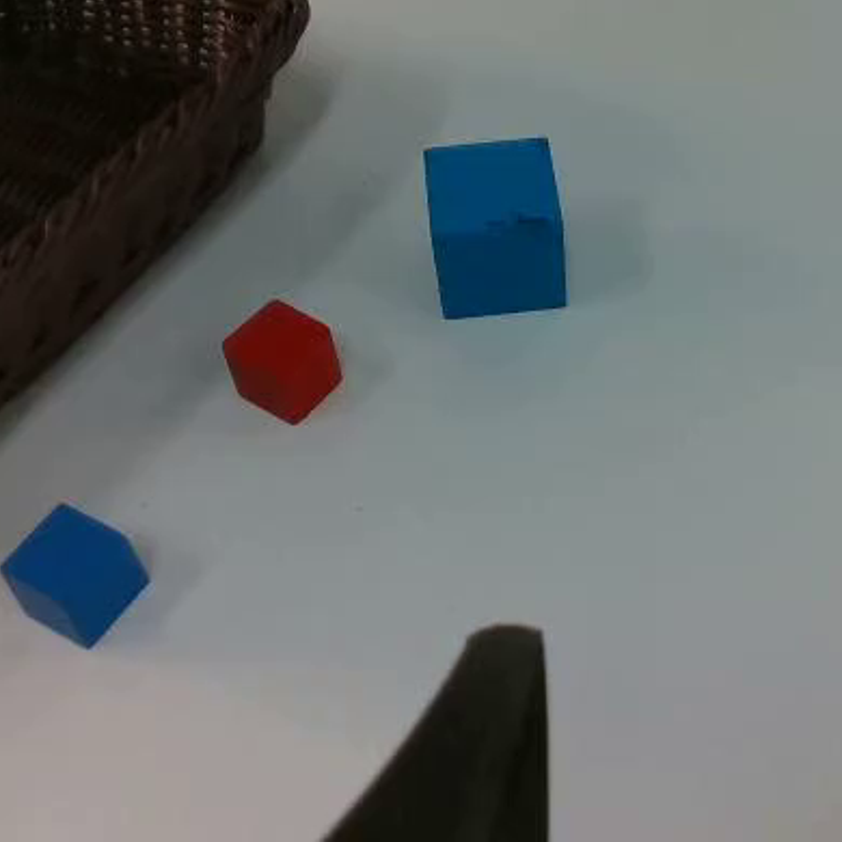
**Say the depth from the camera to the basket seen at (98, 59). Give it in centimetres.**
Looks like 60.7 cm.

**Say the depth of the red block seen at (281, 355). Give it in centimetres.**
Looks like 47.2 cm.

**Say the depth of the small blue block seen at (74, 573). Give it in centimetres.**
Looks like 41.5 cm.

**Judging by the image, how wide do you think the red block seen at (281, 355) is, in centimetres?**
Just about 3.9 cm.

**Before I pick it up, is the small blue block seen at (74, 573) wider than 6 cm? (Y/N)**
N

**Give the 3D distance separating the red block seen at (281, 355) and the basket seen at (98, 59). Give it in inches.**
It comes to 8.8 in.

